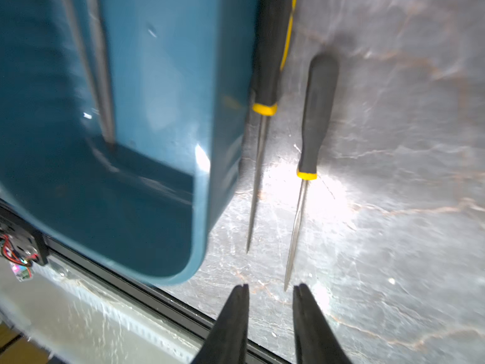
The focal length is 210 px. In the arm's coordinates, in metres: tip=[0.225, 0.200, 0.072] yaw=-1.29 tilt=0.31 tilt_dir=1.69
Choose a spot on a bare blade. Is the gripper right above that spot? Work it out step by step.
Bare blade: at (294, 242)
Where the gripper would land: (299, 213)
Offset right in the image ≈ -0.002 m
Offset up in the image ≈ -0.026 m
Image right, in the arm's axes = (cos(yaw), sin(yaw)) = (cos(-1.29), sin(-1.29)) = (0.277, -0.961)
Image up, in the arm's axes = (-sin(yaw), cos(yaw)) = (0.961, 0.277)
Move = offset right × image right + offset up × image up = -0.002 × (0.277, -0.961) + (-0.026) × (0.961, 0.277) = (-0.026, -0.005) m
Target = tip + move = (0.225, 0.200) + (-0.026, -0.005) = (0.199, 0.195) m
Length of the move = √((-0.026)² + (-0.005)²) = 0.026 m
Lined up (within 0.02 m)? 0.026 ≥ 0.02, so no
